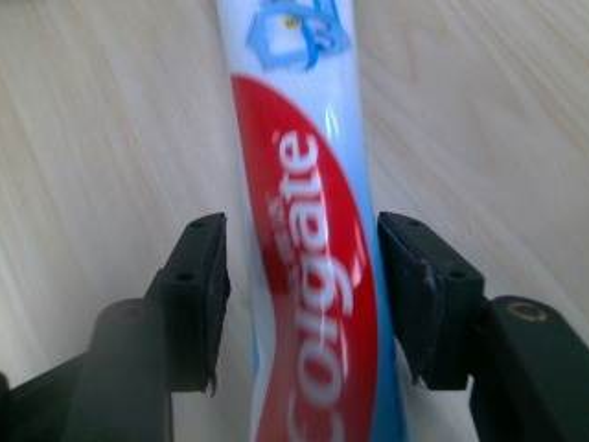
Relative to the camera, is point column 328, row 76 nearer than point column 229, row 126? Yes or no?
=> Yes.
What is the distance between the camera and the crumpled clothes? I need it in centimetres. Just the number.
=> Not found.
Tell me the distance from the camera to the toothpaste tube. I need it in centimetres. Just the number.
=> 8.2
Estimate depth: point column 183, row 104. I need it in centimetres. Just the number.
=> 14.5
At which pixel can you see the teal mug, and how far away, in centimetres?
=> Teal mug not visible.
